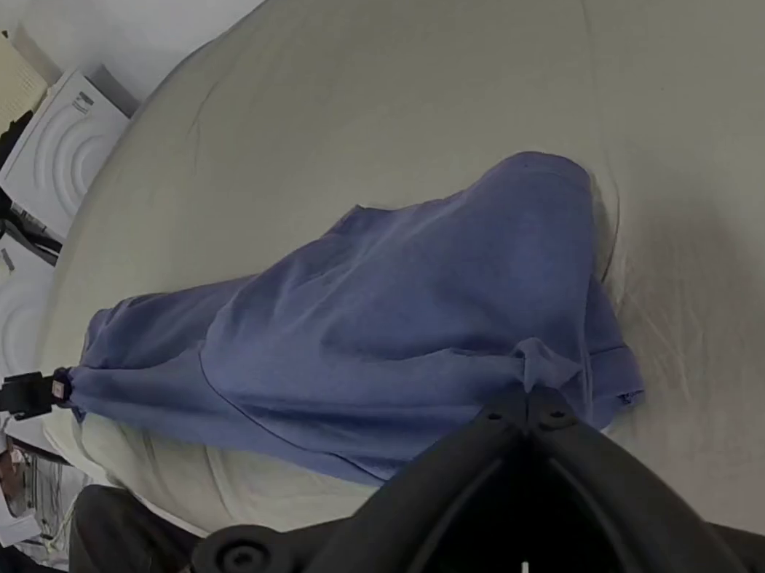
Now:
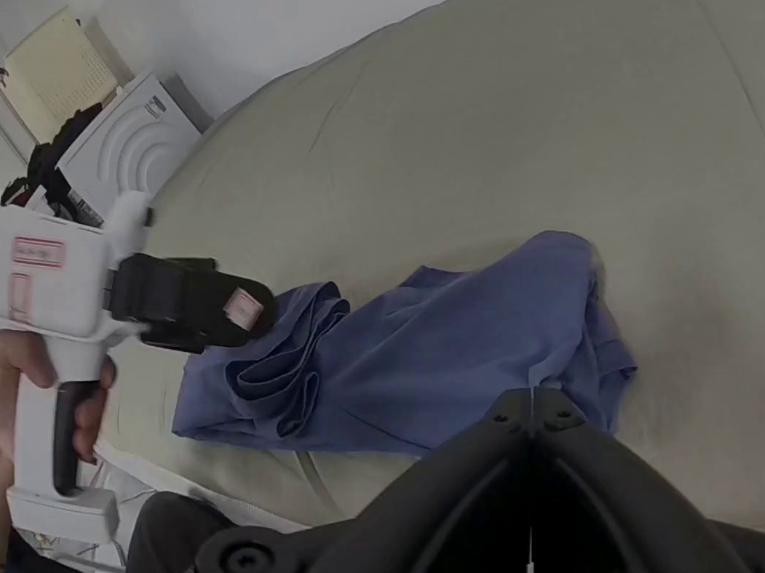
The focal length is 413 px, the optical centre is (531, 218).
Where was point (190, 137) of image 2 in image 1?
[119, 125]
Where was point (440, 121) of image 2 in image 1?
[284, 89]
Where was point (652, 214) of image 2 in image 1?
[430, 186]
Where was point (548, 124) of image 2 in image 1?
[366, 83]
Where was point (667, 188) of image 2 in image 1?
[454, 151]
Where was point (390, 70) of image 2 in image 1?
[268, 35]
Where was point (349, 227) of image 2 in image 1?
[198, 216]
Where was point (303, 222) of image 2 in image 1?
[172, 212]
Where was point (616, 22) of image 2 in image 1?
out of view
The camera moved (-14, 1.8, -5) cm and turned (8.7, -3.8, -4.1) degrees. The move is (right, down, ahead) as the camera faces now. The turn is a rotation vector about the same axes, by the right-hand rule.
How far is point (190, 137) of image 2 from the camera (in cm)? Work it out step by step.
In image 1: (119, 125)
Lens distortion: too large to triangulate
Estimated depth ≈ 120.5 cm
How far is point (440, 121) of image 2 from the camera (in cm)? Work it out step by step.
In image 1: (284, 89)
Lens distortion: too large to triangulate
Estimated depth ≈ 51.2 cm
